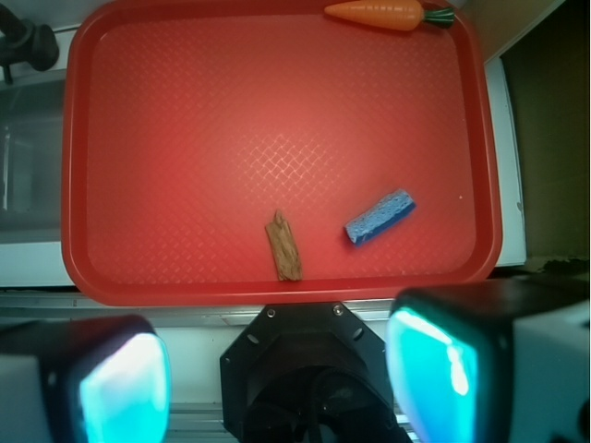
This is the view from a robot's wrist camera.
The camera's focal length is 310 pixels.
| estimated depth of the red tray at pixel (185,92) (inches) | 11.5 |
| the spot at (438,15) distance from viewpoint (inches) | 11.2 |
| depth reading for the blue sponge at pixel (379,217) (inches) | 10.7 |
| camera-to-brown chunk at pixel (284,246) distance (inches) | 11.0 |
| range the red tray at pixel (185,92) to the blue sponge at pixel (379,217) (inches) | 8.7 |
